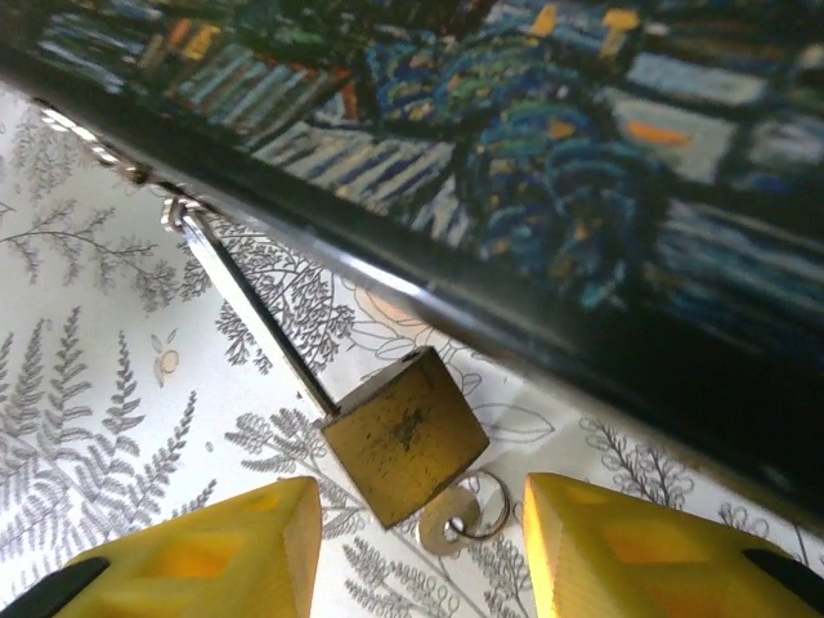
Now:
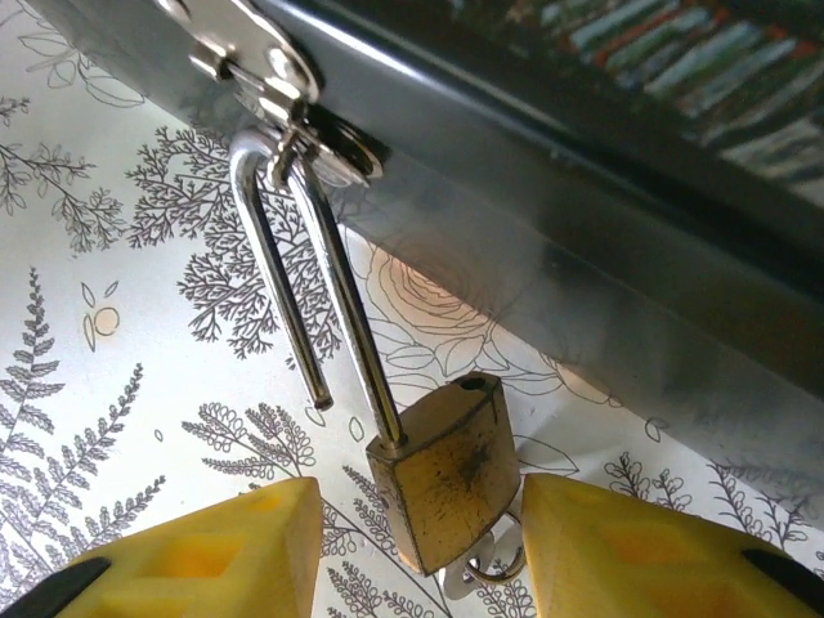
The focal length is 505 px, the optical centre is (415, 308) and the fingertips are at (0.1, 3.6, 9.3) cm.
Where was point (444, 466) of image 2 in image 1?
[374, 429]
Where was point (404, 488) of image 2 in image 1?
[339, 451]
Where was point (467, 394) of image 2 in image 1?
[401, 366]
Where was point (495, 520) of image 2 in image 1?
[452, 477]
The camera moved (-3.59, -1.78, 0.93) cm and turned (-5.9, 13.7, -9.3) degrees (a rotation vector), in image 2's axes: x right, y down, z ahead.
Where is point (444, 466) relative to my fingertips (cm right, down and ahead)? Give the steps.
In image 1: (374, 429)
Lens distortion: small
With the camera's turn undone = (374, 429) rotated by (5.9, -13.7, 9.3) degrees = (234, 362)
Parallax in x = 234 − 444 = -210 px
Pixels from centre = 234 − 415 = -181 px
Depth = (focal length × move right − pixels from centre × move ahead) / parallax = (505 × (-3.59) − (-181) × 0.93) / (-210) = (-1812.95 − (-168.33)) / (-210) = -1644.62 / (-210) = 7.8 cm
Right of the camera = (x − centre x) × depth / focal length = (444 − 415) × 7.8 / 505 = 0.4 cm
Down from the camera = (y − centre y) × depth / focal length = (466 − 308) × 7.8 / 505 = 2.4 cm
Offset = (right, down, depth) − fingertips = (0.4, 2.4, 7.8) − (0.1, 3.6, 9.3) = (0.3, -1.2, -1.5) cm
Between the fingers? maybe
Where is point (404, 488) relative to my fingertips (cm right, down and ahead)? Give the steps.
In image 1: (339, 451)
Lens distortion: small
With the camera's turn undone = (339, 451) rotated by (5.9, -13.7, 9.3) degrees = (192, 380)
Parallax in x = 192 − 404 = -212 px
Pixels from centre = 192 − 415 = -223 px
Depth = (focal length × move right − pixels from centre × move ahead) / parallax = (505 × (-3.59) − (-223) × 0.93) / (-212) = (-1812.95 − (-207.39)) / (-212) = -1605.56 / (-212) = 7.6 cm
Right of the camera = (x − centre x) × depth / focal length = (404 − 415) × 7.6 / 505 = -0.2 cm
Down from the camera = (y − centre y) × depth / focal length = (488 − 308) × 7.6 / 505 = 2.7 cm
Offset = (right, down, depth) − fingertips = (-0.2, 2.7, 7.6) − (0.1, 3.6, 9.3) = (-0.3, -0.9, -1.7) cm
Between the fingers? maybe
